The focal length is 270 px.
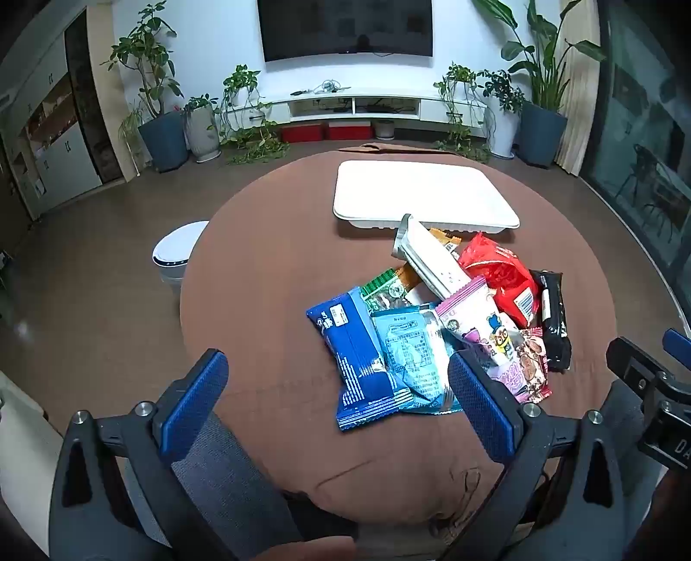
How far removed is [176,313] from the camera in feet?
3.19

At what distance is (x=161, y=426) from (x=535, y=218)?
61.1 cm

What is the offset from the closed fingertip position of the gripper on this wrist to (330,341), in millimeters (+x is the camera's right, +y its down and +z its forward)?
(-8, 32, 133)

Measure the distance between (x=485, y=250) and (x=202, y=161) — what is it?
2.53 m

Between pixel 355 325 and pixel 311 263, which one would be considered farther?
pixel 311 263

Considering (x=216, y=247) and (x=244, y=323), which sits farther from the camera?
(x=216, y=247)

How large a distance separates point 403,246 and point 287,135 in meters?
2.24

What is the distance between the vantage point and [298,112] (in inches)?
80.41

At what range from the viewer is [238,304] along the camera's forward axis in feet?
1.08

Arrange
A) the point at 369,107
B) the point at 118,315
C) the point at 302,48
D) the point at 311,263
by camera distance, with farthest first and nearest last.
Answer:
the point at 369,107 → the point at 302,48 → the point at 118,315 → the point at 311,263

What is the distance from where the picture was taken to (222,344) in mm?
290

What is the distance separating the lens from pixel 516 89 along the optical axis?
1.48 m

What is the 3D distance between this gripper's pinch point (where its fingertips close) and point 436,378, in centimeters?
13.8

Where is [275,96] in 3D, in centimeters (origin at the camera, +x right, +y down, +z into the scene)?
(-53.8, -154.3, 188.2)

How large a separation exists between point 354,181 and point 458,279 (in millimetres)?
299

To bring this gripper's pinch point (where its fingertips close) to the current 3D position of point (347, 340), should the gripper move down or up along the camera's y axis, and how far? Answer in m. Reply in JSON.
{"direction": "down", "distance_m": 0.029}

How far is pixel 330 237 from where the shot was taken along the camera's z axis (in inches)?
16.20

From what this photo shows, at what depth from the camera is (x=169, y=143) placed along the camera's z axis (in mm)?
1955

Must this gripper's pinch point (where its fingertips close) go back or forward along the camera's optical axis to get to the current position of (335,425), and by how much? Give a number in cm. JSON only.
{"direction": "forward", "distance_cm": 9.1}

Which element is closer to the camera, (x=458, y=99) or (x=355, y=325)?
(x=355, y=325)

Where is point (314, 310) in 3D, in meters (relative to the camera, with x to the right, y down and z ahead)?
(-0.027, 0.040, 0.303)

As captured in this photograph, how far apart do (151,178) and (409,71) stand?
2628mm

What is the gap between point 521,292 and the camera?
0.886 feet

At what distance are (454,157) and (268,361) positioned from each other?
26.02 inches

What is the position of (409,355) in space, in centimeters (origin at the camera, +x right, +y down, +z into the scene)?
(6.6, 7.5, 23.4)

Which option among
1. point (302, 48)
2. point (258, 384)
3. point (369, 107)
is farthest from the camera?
point (369, 107)

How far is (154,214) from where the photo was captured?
1547 mm
